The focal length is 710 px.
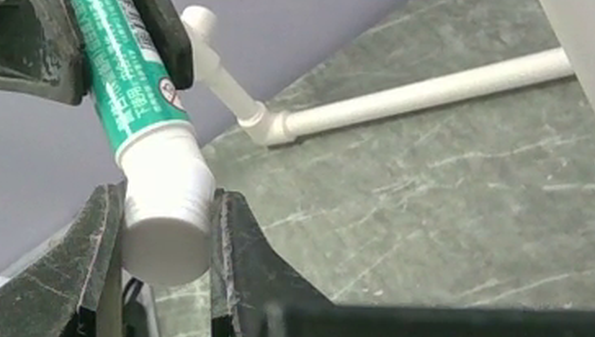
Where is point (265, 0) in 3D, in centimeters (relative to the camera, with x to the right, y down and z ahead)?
(-3.7, -18.7, 78.1)

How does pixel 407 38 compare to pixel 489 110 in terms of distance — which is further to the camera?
pixel 407 38

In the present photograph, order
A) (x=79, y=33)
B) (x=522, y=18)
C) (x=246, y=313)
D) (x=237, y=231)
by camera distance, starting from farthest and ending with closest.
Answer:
(x=522, y=18) → (x=79, y=33) → (x=237, y=231) → (x=246, y=313)

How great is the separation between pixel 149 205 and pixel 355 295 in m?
0.498

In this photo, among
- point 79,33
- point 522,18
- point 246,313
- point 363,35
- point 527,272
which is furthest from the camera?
point 363,35

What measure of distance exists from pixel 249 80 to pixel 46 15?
2.235ft

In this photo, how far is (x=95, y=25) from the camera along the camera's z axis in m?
0.163

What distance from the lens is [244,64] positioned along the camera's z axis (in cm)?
82.0

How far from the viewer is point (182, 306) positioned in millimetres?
712

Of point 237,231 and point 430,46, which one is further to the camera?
point 430,46

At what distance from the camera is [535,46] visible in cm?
67.7

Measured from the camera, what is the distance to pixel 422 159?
0.666 metres

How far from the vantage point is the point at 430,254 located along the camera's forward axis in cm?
60.4

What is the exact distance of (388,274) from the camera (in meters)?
0.611

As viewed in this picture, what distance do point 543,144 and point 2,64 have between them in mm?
505

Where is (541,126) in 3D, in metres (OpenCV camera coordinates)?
(0.202, -0.036, 0.622)

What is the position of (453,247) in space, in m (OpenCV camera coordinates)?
(0.123, 0.062, 0.596)

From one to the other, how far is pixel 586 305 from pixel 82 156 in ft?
1.883

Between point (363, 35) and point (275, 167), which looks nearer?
point (275, 167)

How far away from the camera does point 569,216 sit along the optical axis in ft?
1.843

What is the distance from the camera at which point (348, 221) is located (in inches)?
26.26

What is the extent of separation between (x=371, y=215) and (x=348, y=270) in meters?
0.057

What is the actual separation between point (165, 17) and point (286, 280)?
9.7 cm
